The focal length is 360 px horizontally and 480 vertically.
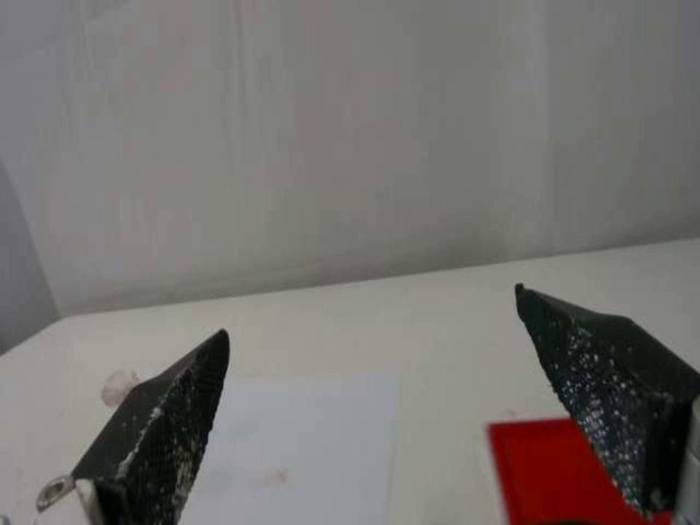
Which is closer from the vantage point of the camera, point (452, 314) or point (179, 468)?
point (179, 468)

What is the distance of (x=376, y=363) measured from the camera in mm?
385

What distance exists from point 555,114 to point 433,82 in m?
0.164

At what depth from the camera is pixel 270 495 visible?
27.7cm

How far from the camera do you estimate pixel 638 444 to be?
73 millimetres

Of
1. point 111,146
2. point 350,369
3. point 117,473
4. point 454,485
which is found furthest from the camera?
point 111,146

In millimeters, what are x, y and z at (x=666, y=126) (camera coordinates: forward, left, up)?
(446, -401, 132)

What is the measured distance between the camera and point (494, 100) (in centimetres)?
47.7

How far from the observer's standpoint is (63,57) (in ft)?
1.849

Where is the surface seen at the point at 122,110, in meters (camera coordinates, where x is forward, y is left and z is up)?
(0.582, 0.379, 0.193)

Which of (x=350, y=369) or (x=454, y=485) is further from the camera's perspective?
(x=350, y=369)

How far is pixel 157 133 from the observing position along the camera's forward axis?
58.4 centimetres

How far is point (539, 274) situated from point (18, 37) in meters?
0.853

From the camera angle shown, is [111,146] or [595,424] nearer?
[595,424]

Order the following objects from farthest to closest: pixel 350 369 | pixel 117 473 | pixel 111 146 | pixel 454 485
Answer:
pixel 111 146 → pixel 350 369 → pixel 454 485 → pixel 117 473

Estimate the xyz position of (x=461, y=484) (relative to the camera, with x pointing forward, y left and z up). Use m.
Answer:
(0.257, -0.081, -0.120)

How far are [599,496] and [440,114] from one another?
0.385 meters

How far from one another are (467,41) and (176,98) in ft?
1.449

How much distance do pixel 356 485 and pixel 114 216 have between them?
2.005ft

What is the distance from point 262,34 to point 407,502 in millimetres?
483

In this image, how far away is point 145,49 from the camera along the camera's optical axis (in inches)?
21.41

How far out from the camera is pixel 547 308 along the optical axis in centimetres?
10.6

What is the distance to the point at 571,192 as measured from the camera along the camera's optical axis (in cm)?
49.2
